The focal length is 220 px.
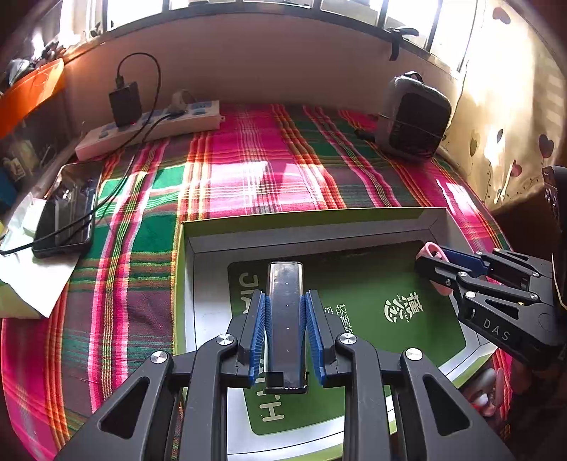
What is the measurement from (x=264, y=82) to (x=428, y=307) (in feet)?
1.434

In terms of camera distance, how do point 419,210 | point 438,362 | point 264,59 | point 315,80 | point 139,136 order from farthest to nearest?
point 315,80 → point 264,59 → point 139,136 → point 419,210 → point 438,362

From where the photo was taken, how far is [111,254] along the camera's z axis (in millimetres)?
145

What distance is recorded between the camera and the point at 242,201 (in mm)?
195

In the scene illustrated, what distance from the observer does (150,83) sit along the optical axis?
0.914ft

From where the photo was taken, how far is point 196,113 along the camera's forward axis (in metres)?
0.262

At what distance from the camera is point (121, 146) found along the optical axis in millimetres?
228

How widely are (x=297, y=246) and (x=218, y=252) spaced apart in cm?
6.0

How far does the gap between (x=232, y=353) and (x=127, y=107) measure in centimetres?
35.9

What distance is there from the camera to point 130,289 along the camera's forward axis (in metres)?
0.131

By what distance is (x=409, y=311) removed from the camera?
0.147 m

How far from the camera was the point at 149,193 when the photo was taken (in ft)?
0.625

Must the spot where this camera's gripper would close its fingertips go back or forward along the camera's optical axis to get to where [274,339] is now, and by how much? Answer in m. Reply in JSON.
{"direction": "back", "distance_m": 0.026}

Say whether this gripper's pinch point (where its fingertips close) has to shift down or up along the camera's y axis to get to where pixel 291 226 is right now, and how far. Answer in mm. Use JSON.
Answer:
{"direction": "up", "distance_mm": 45}

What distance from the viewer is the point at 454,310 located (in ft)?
0.489

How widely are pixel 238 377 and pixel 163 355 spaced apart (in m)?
0.029

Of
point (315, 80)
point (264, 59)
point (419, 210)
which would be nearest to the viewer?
point (419, 210)

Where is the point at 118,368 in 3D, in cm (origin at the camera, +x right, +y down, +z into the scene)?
(-11.1, 8.6, 9.6)

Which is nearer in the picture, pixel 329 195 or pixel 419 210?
pixel 419 210

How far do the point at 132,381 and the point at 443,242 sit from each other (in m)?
0.262

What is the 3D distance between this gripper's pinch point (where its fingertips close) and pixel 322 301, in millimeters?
32

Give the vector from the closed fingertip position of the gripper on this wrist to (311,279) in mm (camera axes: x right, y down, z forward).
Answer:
(21, -7, 25)

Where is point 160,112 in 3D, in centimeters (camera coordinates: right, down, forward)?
(-19.7, -20.6, 26.5)

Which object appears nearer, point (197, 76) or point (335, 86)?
point (197, 76)

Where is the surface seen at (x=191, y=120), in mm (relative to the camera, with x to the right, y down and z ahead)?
(-130, -172, 256)

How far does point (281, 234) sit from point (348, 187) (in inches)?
4.50

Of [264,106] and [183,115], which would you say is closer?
[183,115]
